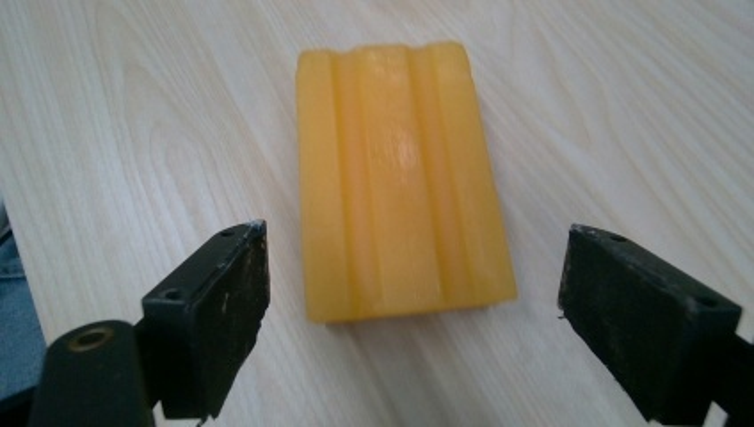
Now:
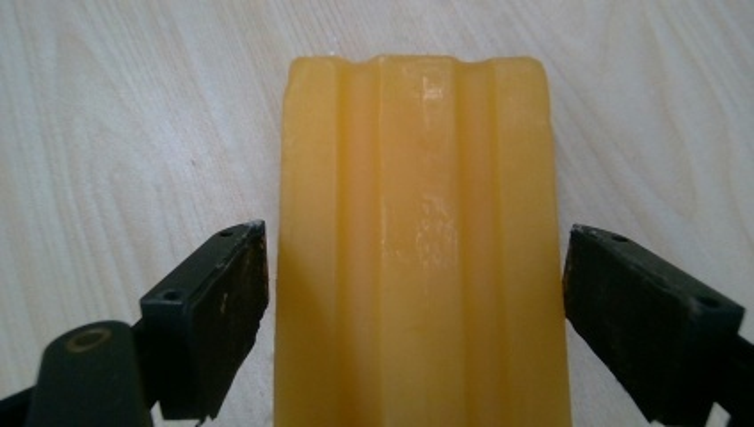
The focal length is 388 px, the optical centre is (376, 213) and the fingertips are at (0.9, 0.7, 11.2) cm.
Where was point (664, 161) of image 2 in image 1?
[563, 113]
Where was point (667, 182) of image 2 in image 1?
[567, 126]
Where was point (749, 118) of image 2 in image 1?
[614, 82]
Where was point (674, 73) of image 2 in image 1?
[561, 58]
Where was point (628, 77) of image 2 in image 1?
[530, 62]
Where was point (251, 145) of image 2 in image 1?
[272, 132]
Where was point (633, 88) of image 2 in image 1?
[535, 69]
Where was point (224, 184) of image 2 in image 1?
[256, 163]
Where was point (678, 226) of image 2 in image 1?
[580, 154]
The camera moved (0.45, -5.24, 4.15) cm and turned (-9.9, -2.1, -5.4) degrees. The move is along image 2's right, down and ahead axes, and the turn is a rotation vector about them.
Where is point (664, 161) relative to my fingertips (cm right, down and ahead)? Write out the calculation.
In image 1: (563, 113)
Lens distortion: small
Corrected for the turn = (563, 113) rotated by (9.9, 2.1, 5.4) degrees = (605, 55)
Disparity in y = 55 - 161 = -106 px
Pixels from centre = 55 - 213 = -158 px
Depth = (focal length * move down - pixels from centre * move ahead) / disparity = (388 * (-5.24) - (-158) * 4.15) / (-106) = (-2033.12 - (-655.7)) / (-106) = -1377.42 / (-106) = 13.0 cm
Right of the camera = (x - centre x) * depth / focal length = (664 - 376) * 13.0 / 388 = 9.6 cm
Down from the camera = (y - centre y) * depth / focal length = (161 - 213) * 13.0 / 388 = -1.7 cm
Offset = (right, down, depth) - fingertips = (9.6, -1.7, 13.0) - (0.9, 0.7, 11.2) = (8.7, -2.4, 1.8) cm
If I closed now, would that point be between the fingertips? no
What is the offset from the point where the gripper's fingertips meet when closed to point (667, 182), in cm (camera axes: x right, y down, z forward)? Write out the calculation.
In image 1: (567, 126)
Lens distortion: small
Corrected for the turn = (567, 126) rotated by (9.9, 2.1, 5.4) degrees = (607, 70)
Disparity in y = 70 - 182 = -112 px
Pixels from centre = 70 - 213 = -143 px
Depth = (focal length * move down - pixels from centre * move ahead) / disparity = (388 * (-5.24) - (-143) * 4.15) / (-112) = (-2033.12 - (-593.45)) / (-112) = -1439.67 / (-112) = 12.9 cm
Right of the camera = (x - centre x) * depth / focal length = (667 - 376) * 12.9 / 388 = 9.7 cm
Down from the camera = (y - centre y) * depth / focal length = (182 - 213) * 12.9 / 388 = -1.0 cm
Offset = (right, down, depth) - fingertips = (9.7, -1.0, 12.9) - (0.9, 0.7, 11.2) = (8.8, -1.7, 1.7) cm
If I closed now, would that point be between the fingertips? no
